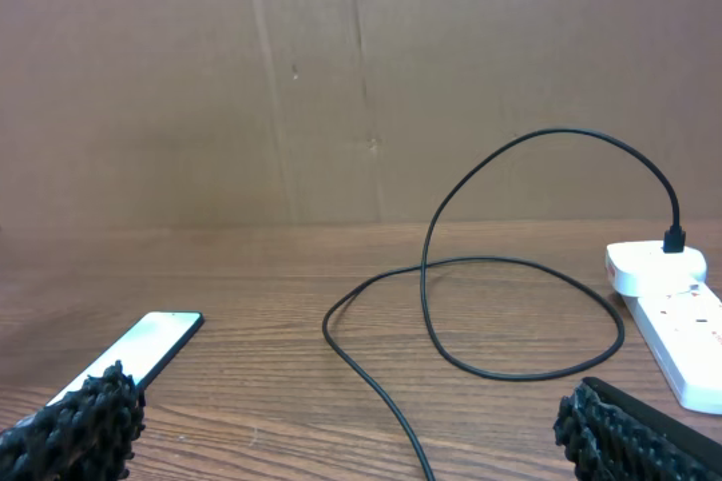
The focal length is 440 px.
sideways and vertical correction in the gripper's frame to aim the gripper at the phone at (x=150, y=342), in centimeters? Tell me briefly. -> Go 21.9 centimetres to the left and 20.9 centimetres down.
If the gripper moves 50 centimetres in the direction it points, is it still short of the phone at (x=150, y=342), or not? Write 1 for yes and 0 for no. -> 0
